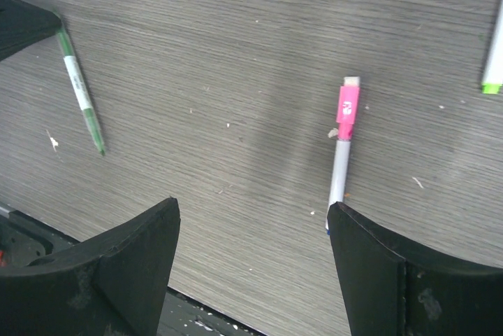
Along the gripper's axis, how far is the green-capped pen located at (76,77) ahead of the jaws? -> 16.0 cm
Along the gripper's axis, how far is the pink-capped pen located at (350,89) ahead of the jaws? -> 8.2 cm
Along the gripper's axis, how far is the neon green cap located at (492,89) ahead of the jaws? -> 6.6 cm
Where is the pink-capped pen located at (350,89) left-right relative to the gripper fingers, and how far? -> right: 6.2 cm
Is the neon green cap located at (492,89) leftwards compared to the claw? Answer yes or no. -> no
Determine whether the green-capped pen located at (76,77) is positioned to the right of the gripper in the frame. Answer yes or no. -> no
